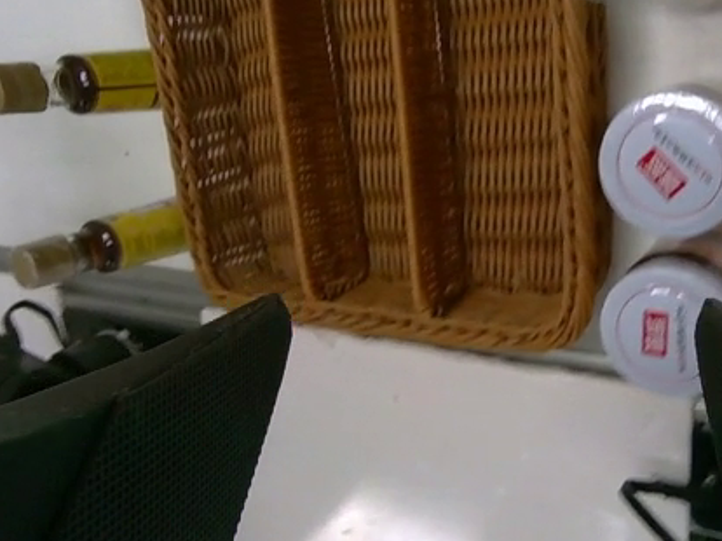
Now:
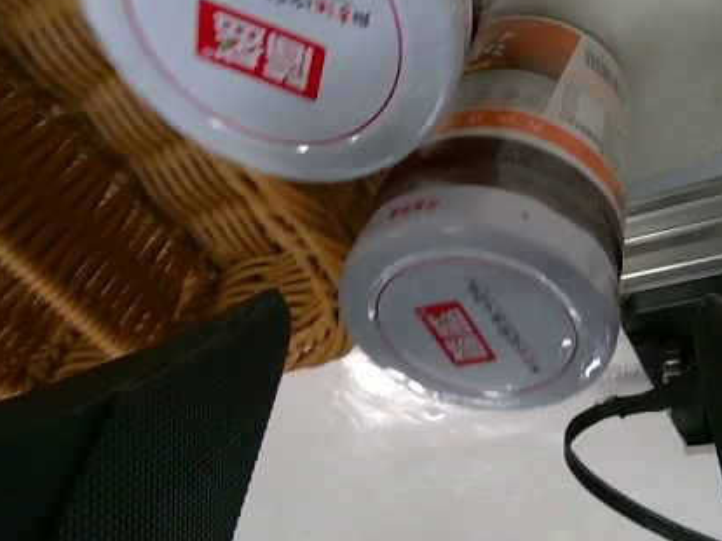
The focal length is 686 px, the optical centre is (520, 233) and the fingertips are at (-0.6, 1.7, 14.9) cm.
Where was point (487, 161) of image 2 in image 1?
[700, 265]
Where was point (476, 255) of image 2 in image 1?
[683, 297]
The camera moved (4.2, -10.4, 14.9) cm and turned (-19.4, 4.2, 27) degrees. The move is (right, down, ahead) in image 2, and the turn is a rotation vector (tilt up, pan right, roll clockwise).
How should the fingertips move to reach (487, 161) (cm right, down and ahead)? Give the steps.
Match in image 1: (700, 265)
Lens distortion: small
Corrected for the turn = (700, 265) rotated by (19.4, -4.2, -27) degrees = (597, -43)
Disparity in y = -43 - 161 = -204 px
Pixels from centre = -43 - 233 = -276 px
Depth = (focal length * move down - pixels from centre * move ahead) / disparity = (686 * (-10.4) - (-276) * 14.9) / (-204) = (-7134.4 - (-4112.4)) / (-204) = -3022 / (-204) = 14.8 cm
Right of the camera = (x - centre x) * depth / focal length = (487 - 520) * 14.8 / 686 = -0.7 cm
Down from the camera = (y - centre y) * depth / focal length = (161 - 233) * 14.8 / 686 = -1.6 cm
Offset = (right, down, depth) - fingertips = (-0.7, -1.6, 14.8) - (-0.6, 1.7, 14.9) = (-0.1, -3.3, -0.1) cm
Would closing now pinch that exact spot? no
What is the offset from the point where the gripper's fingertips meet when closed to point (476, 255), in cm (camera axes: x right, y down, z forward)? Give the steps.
Match in image 1: (683, 297)
Lens distortion: small
Corrected for the turn = (683, 297) rotated by (19.4, -4.2, -27) degrees = (594, -2)
Disparity in y = -2 - 255 = -257 px
Pixels from centre = -2 - 233 = -235 px
Depth = (focal length * move down - pixels from centre * move ahead) / disparity = (686 * (-10.4) - (-235) * 14.9) / (-257) = (-7134.4 - (-3501.5)) / (-257) = -3632.9 / (-257) = 14.1 cm
Right of the camera = (x - centre x) * depth / focal length = (476 - 520) * 14.1 / 686 = -0.9 cm
Down from the camera = (y - centre y) * depth / focal length = (255 - 233) * 14.1 / 686 = 0.5 cm
Offset = (right, down, depth) - fingertips = (-0.9, 0.5, 14.1) - (-0.6, 1.7, 14.9) = (-0.3, -1.2, -0.8) cm
Would closing now pinch that exact spot? maybe
